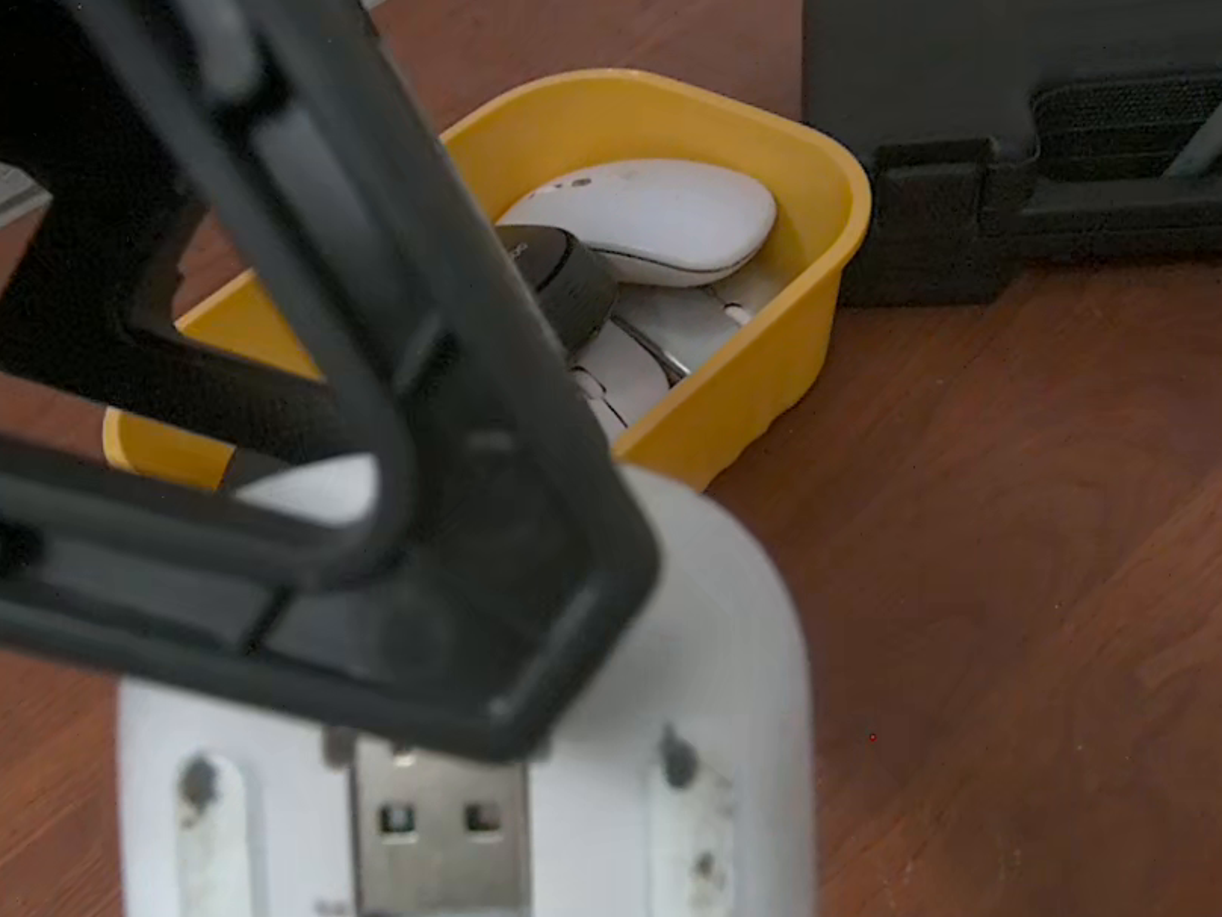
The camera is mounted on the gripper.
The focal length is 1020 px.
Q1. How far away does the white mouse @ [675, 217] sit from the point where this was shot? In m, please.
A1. 0.356 m, roughly.

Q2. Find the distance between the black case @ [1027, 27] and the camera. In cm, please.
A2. Its depth is about 36.3 cm.

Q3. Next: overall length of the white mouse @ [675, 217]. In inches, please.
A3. I'd put the white mouse @ [675, 217] at 3.8 in.

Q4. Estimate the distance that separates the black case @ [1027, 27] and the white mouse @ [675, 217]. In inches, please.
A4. Approximately 5.7 in.

